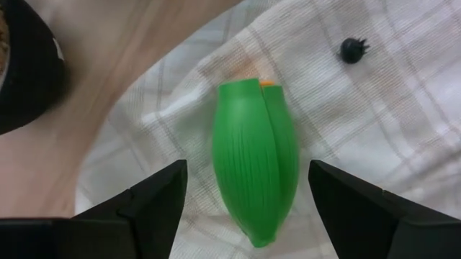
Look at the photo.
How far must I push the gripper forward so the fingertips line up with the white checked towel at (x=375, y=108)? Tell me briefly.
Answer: About 48mm.
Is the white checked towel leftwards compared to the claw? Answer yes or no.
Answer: No
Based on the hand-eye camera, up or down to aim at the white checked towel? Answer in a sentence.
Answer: The gripper should go up.
